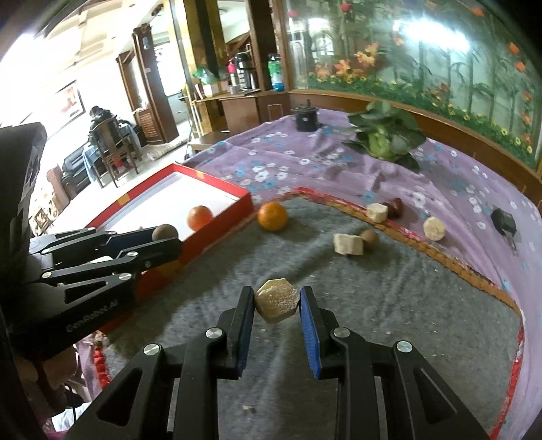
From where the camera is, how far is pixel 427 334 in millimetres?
137

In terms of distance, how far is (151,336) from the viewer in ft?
0.546

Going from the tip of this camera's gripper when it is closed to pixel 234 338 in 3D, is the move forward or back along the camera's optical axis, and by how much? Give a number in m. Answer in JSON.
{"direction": "back", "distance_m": 0.054}

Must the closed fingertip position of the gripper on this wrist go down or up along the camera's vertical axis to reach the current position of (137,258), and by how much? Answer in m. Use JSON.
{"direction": "up", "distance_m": 0.026}

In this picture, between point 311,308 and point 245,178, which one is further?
point 245,178

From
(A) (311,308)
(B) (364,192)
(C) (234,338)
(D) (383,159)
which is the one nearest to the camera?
(C) (234,338)

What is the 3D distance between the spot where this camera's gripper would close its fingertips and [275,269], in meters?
0.078

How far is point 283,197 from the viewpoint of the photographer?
11.04 inches

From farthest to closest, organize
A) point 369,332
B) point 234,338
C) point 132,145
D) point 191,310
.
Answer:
point 132,145, point 191,310, point 369,332, point 234,338

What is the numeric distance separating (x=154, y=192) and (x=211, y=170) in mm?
127

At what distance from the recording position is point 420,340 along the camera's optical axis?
136 millimetres

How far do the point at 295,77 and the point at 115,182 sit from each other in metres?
2.720

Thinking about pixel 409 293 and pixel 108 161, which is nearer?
pixel 409 293

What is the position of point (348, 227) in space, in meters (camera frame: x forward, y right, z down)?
(0.229, 0.086, -0.016)

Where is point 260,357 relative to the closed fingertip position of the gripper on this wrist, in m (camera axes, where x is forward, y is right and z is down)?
(0.022, -0.012, 0.058)

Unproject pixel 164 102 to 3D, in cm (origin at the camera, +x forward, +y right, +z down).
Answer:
(266.6, -187.5, -239.3)

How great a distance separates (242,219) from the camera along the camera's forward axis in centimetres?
26.5

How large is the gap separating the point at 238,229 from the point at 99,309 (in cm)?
19.7

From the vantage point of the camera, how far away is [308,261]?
207 millimetres

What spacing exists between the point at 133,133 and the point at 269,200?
353.7cm

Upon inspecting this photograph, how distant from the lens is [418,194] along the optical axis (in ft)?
0.812

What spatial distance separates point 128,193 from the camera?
0.346 meters

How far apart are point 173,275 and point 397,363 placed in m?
0.223

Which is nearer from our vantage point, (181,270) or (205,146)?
(181,270)

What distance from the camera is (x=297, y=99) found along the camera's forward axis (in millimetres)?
1206

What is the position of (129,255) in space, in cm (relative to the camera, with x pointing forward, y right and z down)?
(10.9, -9.0, 0.9)

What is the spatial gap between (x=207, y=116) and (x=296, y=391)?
229.1cm
